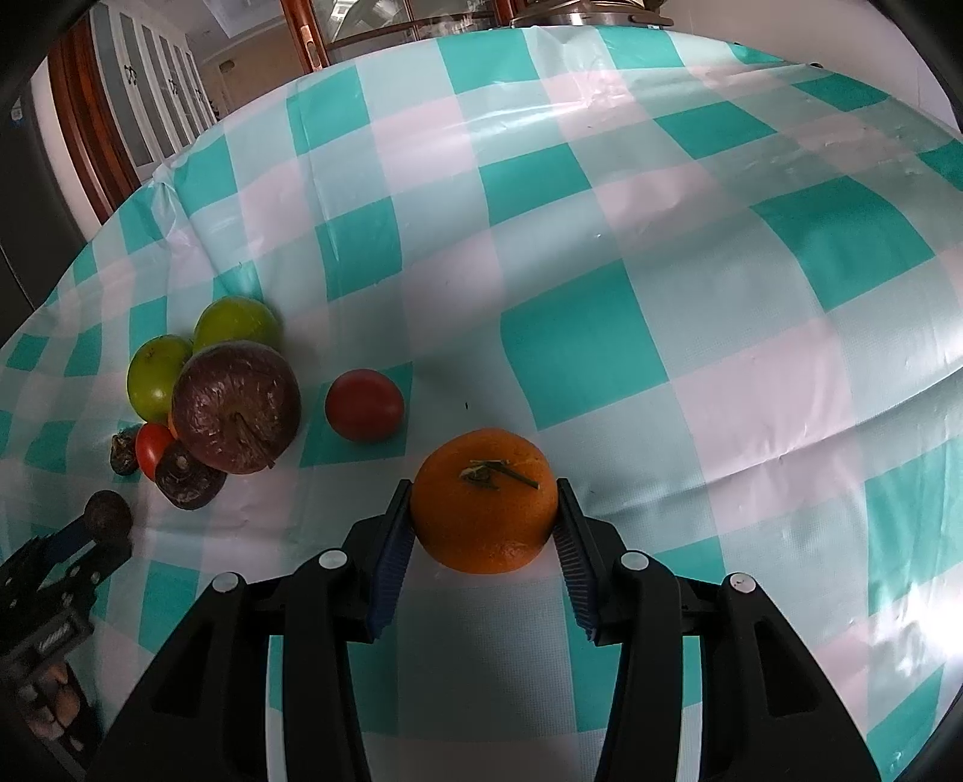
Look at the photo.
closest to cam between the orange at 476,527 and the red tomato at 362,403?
It looks like the orange is nearer.

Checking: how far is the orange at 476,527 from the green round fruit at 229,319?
Just about 18.7 centimetres.

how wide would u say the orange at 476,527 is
That'd be about 4.2 centimetres.

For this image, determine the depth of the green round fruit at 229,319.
It's about 17.7 centimetres away.

